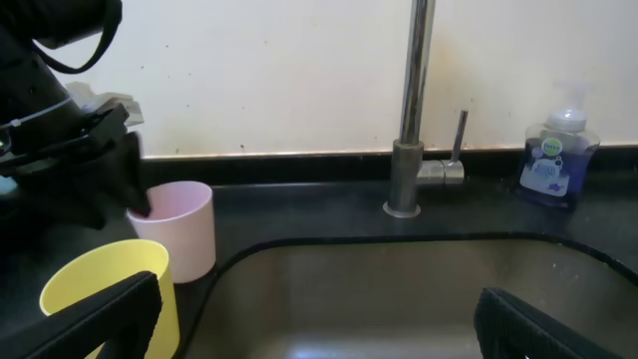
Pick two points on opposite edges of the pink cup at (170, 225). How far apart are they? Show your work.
True size ≈ 9.7 cm
Opposite edges: (168, 184), (174, 282)
Size in pixels = √((174 − 168)² + (282 − 184)²) = 98 px
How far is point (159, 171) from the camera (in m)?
0.43
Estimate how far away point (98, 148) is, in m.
0.24
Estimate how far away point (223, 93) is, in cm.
40.4
